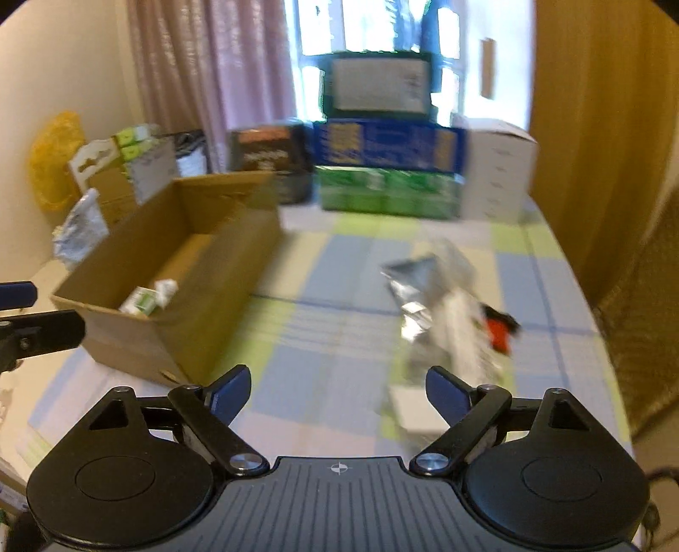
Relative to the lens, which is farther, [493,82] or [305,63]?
[305,63]

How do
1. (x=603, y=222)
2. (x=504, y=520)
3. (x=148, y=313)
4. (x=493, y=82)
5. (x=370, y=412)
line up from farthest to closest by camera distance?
(x=493, y=82)
(x=603, y=222)
(x=148, y=313)
(x=370, y=412)
(x=504, y=520)

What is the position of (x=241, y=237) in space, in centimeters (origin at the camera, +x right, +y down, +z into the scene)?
(-12.7, -7.4, 40.1)

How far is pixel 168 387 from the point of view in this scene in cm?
33.7

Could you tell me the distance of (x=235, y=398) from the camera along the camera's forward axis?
0.108 m

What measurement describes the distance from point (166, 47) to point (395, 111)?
169.7 cm

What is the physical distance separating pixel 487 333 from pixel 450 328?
0.151 feet

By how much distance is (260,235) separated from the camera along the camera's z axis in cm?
46.1

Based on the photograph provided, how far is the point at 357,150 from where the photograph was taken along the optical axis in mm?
529

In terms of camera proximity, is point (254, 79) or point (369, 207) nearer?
point (369, 207)

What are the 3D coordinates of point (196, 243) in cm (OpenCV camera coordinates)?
(-27.6, -9.6, 56.8)

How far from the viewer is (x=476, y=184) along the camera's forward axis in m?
0.525

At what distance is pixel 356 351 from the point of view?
374 millimetres

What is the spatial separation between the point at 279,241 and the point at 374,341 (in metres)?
0.263

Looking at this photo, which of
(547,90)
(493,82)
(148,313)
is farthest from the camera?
(493,82)

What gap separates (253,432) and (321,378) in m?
0.098

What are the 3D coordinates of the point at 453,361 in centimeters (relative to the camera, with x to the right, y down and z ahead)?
(12.3, 7.3, 32.0)

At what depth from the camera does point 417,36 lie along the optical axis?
1.451 metres

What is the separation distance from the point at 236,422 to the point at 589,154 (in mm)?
910

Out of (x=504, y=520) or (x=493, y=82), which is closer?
(x=504, y=520)

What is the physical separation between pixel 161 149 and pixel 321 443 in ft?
4.627

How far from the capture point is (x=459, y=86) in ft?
4.094

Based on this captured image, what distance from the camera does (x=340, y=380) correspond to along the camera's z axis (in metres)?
0.345
